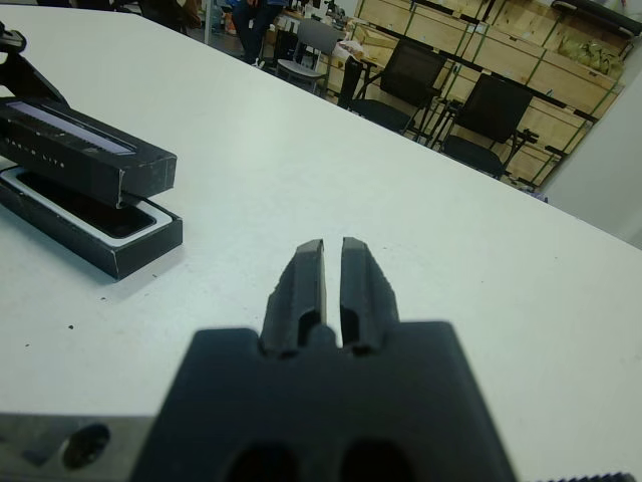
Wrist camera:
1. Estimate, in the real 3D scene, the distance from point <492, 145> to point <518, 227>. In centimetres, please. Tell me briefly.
Somewhere around 309.7 cm.
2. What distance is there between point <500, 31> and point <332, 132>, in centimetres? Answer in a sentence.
It's about 381.9 cm.
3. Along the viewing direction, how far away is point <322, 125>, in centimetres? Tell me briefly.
51.5 cm.
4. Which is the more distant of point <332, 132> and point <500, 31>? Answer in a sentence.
Point <500, 31> is the more distant one.
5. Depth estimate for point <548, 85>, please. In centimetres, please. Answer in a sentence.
The depth is 306.5 cm.
